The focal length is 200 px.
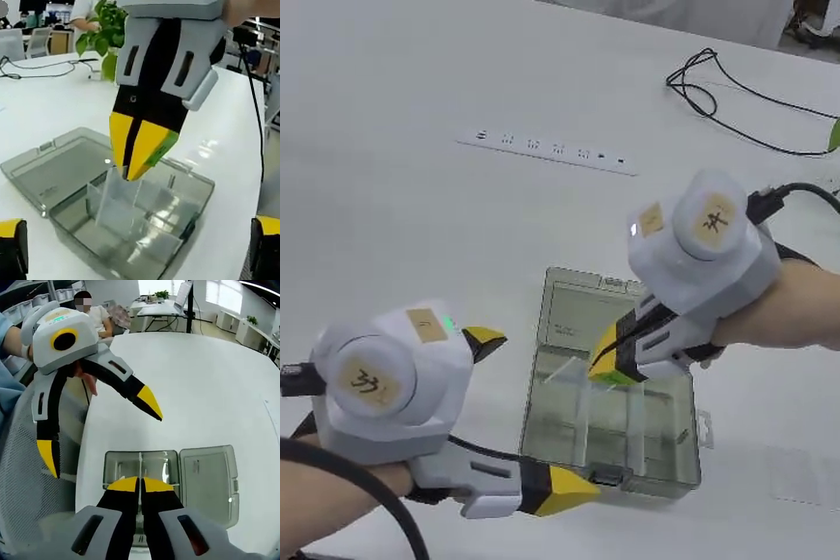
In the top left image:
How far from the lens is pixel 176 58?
13.0cm

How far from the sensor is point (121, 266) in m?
0.175

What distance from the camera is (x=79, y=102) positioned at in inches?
20.03

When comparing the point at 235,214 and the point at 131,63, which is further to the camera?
the point at 235,214

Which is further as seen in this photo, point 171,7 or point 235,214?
point 235,214

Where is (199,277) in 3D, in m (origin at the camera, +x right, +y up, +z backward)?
(0.062, -0.145, -0.171)

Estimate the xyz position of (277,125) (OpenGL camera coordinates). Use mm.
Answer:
(2090, 206, -2583)

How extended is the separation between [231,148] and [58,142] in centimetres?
34.7

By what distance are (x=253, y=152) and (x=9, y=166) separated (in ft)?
1.541

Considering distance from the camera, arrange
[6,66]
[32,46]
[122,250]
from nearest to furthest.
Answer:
[122,250], [6,66], [32,46]

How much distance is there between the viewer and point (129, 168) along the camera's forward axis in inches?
5.66

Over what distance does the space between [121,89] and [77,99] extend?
0.417m

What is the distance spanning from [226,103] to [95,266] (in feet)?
2.248

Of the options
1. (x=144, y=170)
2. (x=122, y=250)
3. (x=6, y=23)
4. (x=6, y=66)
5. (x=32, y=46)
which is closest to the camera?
(x=144, y=170)

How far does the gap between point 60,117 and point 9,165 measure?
215 millimetres

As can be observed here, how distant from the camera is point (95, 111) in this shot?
0.475 m

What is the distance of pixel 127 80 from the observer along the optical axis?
0.148 meters

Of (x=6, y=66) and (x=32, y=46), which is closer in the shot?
(x=6, y=66)

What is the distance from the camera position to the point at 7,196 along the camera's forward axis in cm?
21.9

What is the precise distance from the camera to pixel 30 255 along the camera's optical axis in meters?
0.163

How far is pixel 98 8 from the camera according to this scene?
60.8 centimetres

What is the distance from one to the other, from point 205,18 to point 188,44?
2.2 cm

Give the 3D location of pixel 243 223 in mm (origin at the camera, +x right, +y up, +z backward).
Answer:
(143, -117, -239)
